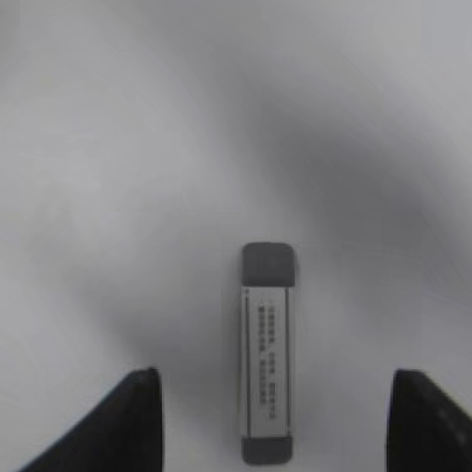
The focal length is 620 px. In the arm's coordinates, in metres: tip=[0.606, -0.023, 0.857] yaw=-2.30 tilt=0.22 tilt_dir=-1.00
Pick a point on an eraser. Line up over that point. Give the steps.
Eraser: pixel (268, 262)
Where the gripper would land: (256, 327)
Error right in the picture ≈ 0.004 m
Error up in the picture ≈ 0.020 m
Picture right, in the arm's axes = (cos(yaw), sin(yaw)) = (cos(-2.30), sin(-2.30)) = (-0.666, -0.746)
Picture up, in the arm's axes = (-sin(yaw), cos(yaw)) = (0.746, -0.666)
Move = error right * picture right + error up * picture up = 0.004 * (-0.666, -0.746) + 0.020 * (0.746, -0.666) = (0.012, -0.016) m
Target = tip + move = (0.606, -0.023) + (0.012, -0.016) = (0.618, -0.039) m
Length of the move = sqrt(0.012^2 + (-0.016)^2) = 0.02000 m
Already lined up (within 0.02 m)? 0.02000 >= 0.02, so no
